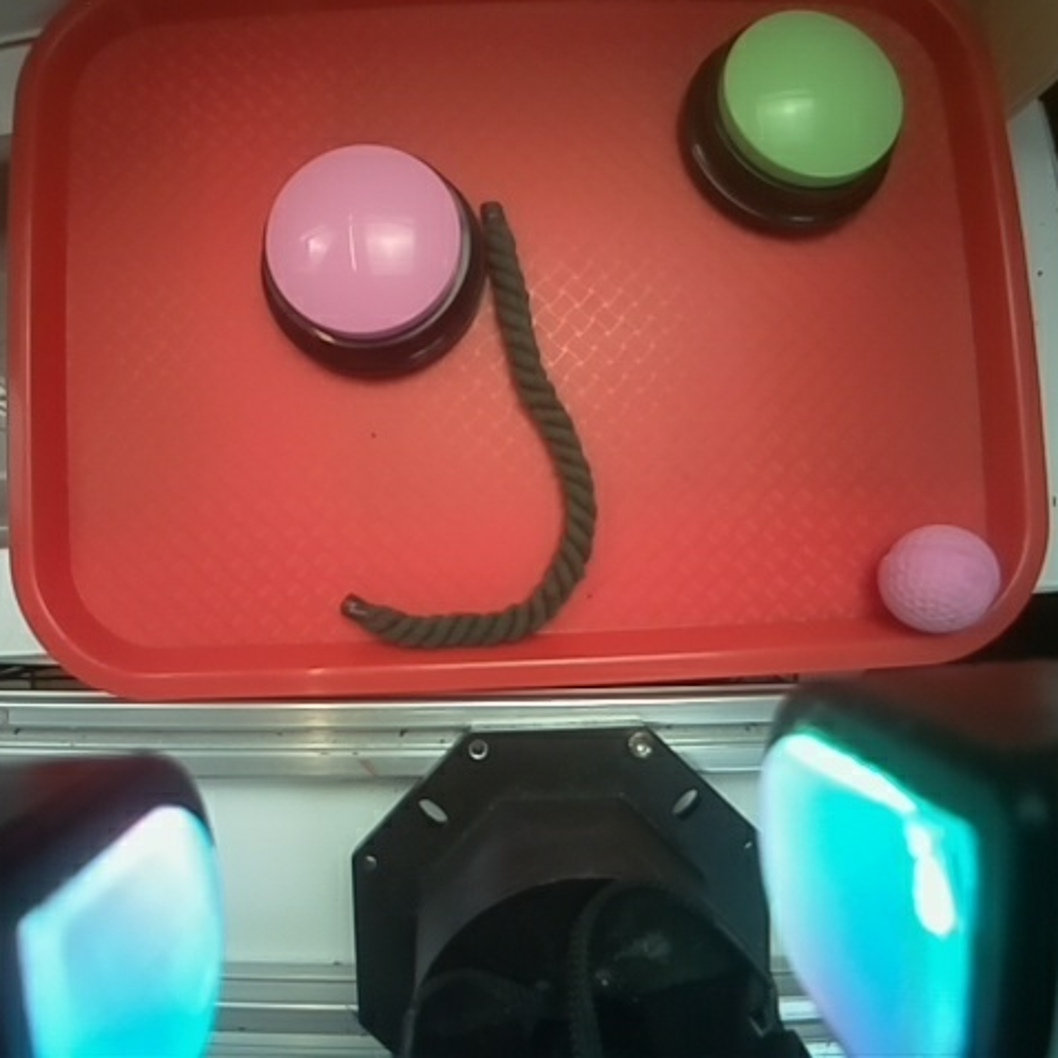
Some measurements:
<question>What's the small pink ball's width in cm?</question>
<answer>4.2</answer>
<question>The pink button at [368, 246] is how far from the red tray at [158, 505] in cm?</question>
<answer>13.3</answer>
<question>Measure the green-topped button at [802, 113] to the small pink ball at [939, 578], straight line. Answer in cm.</question>
<answer>17.9</answer>
